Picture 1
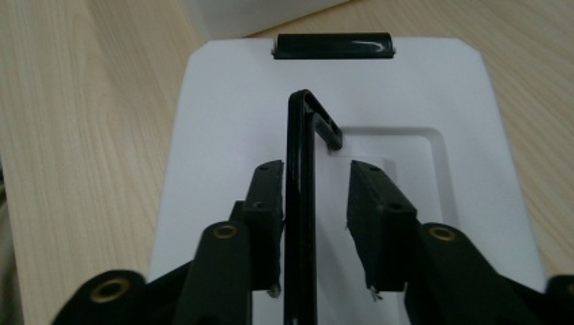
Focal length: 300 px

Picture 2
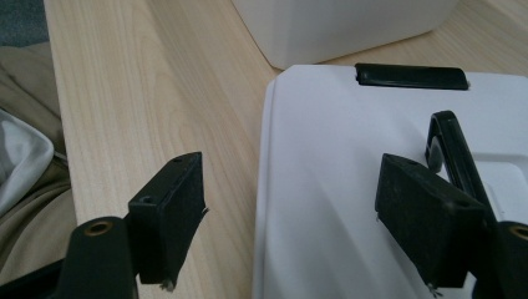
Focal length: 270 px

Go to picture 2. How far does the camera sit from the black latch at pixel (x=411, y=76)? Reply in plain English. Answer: Approximately 6.5 inches.
